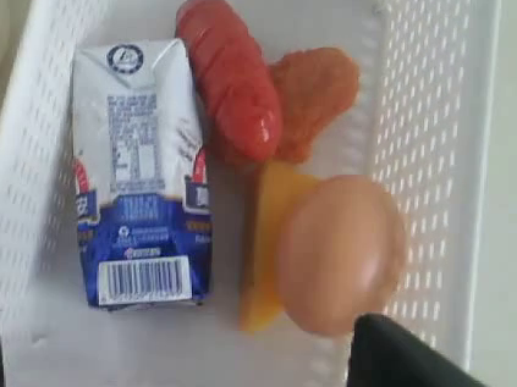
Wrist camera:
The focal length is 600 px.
Prompt: Approach-axis distance from fingertips to the brown egg at (x=342, y=241), please. Measure in millimeters.
Response: 74

Prompt: Horizontal alignment with the brown egg at (x=342, y=241) requires moving which way, left or right?
Response: right

